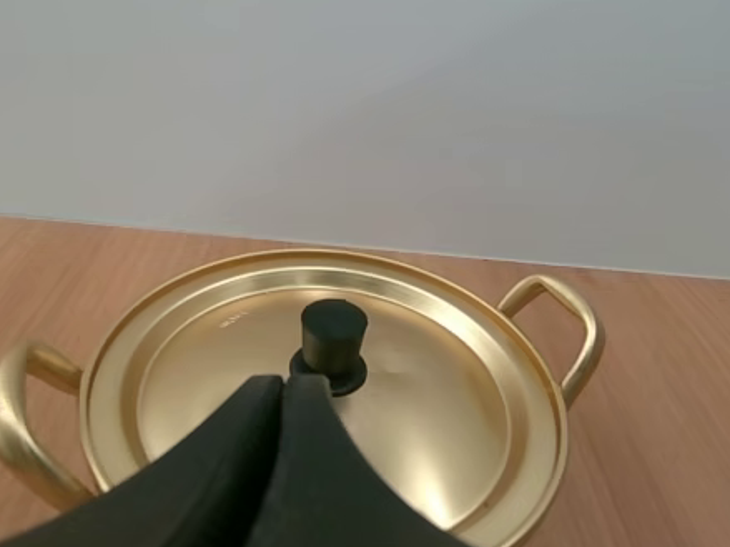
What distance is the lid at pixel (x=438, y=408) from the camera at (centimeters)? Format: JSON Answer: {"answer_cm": 23.4}
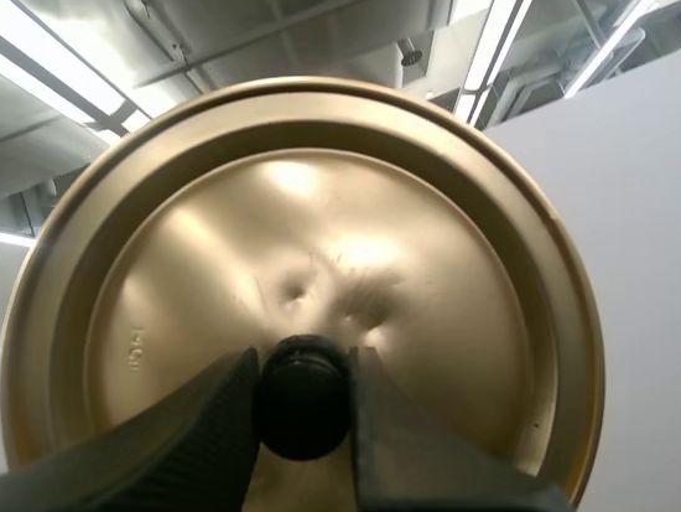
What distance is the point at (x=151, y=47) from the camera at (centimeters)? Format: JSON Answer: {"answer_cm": 205.1}
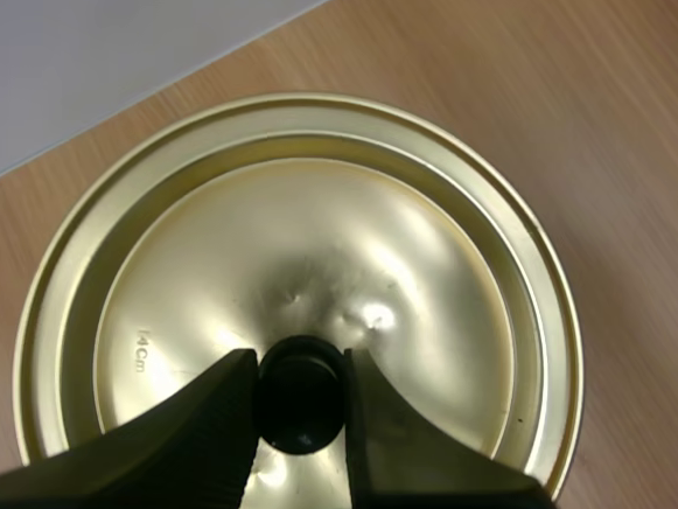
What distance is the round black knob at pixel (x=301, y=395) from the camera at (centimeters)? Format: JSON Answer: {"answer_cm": 11.5}
